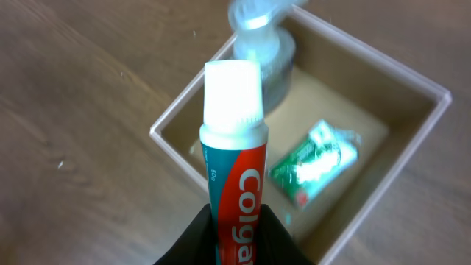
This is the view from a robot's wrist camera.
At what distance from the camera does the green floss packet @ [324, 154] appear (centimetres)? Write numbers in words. Twenty-six centimetres.
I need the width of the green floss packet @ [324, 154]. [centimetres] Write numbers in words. Five centimetres.
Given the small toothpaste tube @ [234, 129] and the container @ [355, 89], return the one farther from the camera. The container.
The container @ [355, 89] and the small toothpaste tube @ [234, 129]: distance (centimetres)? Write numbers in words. Twenty-six centimetres.
